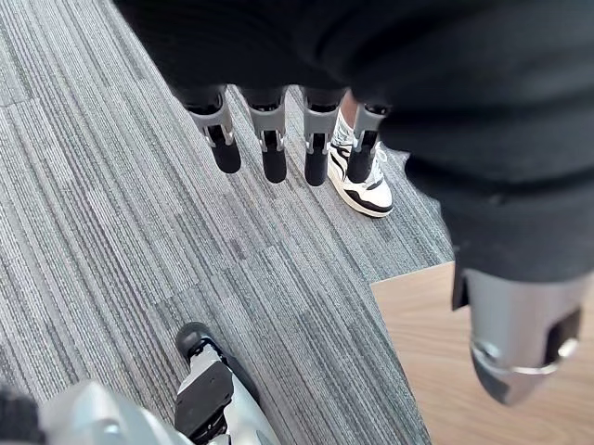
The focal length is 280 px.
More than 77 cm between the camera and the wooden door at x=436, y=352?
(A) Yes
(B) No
B

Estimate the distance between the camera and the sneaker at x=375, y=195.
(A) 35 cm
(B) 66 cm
B

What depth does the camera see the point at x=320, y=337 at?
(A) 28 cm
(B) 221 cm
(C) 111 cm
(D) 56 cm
D

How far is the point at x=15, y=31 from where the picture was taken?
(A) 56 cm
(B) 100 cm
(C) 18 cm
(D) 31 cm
A

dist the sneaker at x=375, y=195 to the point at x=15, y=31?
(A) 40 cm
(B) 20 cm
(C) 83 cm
C

